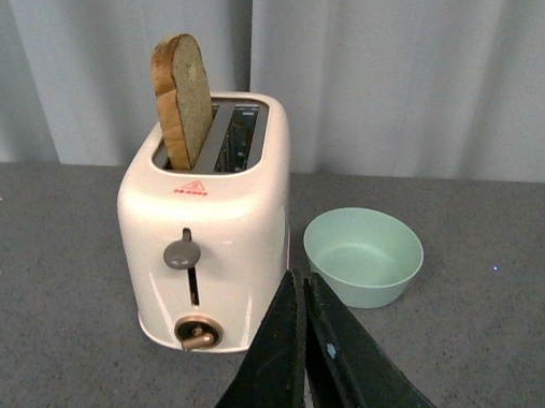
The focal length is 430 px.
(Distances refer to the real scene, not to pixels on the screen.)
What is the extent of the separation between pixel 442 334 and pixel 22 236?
47.8 centimetres

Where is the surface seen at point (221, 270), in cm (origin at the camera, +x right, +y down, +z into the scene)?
(-3.6, 4.6, 30.2)

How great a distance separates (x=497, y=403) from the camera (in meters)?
0.349

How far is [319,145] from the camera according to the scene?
2.053ft

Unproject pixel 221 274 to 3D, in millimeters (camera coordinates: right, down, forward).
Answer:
(-36, 50, 305)

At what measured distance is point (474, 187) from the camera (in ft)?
2.071

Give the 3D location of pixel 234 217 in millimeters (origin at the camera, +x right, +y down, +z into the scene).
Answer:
(-25, 9, 287)

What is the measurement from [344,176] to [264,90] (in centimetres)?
18.8

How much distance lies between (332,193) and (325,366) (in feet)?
1.760

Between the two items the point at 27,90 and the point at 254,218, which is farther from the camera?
the point at 27,90

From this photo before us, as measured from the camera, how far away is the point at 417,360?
14.95 inches

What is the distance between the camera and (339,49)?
53.4 centimetres

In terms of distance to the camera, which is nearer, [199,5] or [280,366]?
[280,366]

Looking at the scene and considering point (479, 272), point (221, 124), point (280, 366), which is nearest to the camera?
point (280, 366)

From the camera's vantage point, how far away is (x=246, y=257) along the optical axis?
0.301 metres

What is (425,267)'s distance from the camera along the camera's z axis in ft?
1.574

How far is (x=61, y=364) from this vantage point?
1.194 feet

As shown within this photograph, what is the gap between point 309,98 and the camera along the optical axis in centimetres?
57.2

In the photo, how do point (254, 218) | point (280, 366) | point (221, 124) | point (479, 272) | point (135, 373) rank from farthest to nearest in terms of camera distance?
1. point (479, 272)
2. point (221, 124)
3. point (135, 373)
4. point (254, 218)
5. point (280, 366)

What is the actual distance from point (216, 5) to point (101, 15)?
6.23 inches

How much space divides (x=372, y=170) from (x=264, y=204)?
38.3 cm

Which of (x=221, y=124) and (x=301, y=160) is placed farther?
(x=301, y=160)

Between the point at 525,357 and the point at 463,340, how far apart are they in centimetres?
5.1
